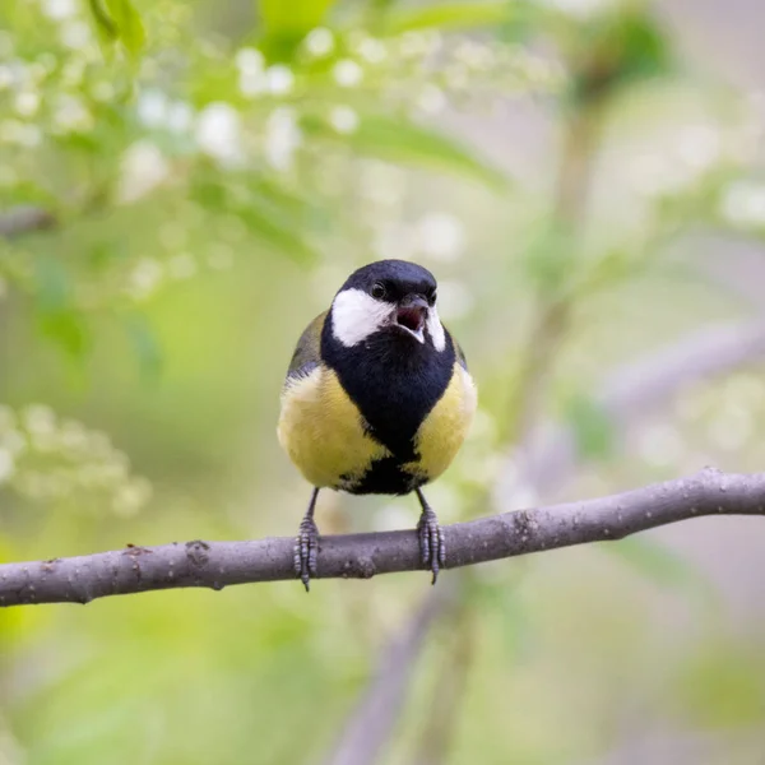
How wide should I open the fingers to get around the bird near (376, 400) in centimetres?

around 5.6 cm

